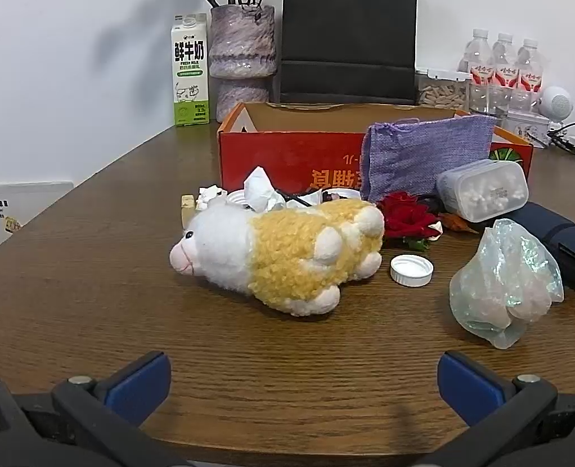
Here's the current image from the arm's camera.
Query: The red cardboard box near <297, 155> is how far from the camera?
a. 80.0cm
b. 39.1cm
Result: b
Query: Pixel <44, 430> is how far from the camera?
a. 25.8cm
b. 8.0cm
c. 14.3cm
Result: b
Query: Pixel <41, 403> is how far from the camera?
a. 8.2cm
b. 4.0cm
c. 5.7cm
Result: a
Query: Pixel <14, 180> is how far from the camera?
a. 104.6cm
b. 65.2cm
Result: a
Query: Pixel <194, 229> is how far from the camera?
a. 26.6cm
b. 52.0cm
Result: a
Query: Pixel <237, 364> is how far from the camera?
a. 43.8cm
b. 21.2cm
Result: b
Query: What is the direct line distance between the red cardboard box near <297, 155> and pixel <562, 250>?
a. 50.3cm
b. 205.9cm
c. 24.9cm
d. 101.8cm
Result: c
